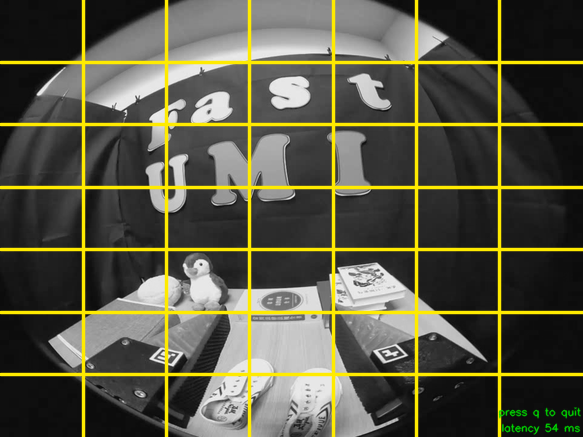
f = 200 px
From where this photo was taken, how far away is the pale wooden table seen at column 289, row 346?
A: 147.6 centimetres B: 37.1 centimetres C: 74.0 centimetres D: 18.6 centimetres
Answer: B
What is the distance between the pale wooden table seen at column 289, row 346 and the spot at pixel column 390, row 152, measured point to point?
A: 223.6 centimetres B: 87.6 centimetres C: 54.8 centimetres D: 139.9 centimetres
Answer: B
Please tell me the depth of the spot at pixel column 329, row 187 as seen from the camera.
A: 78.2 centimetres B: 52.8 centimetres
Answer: A
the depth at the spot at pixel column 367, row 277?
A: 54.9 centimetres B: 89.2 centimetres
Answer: A
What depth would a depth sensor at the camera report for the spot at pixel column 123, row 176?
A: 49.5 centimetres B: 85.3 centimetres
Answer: B
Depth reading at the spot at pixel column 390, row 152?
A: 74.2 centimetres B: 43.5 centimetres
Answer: A
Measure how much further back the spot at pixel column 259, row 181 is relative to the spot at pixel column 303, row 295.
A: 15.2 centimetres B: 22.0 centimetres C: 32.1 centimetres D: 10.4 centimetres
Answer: B
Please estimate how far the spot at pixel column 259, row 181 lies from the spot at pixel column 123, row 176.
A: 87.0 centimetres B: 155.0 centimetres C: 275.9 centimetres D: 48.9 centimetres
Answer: A
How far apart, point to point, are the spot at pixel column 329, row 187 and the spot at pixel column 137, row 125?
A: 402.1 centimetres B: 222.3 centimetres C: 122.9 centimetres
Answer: C
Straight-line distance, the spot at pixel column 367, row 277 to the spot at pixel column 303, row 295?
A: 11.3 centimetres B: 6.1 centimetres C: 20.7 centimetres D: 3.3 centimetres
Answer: C
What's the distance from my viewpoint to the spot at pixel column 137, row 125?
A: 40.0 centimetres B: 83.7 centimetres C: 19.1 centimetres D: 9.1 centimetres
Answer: B
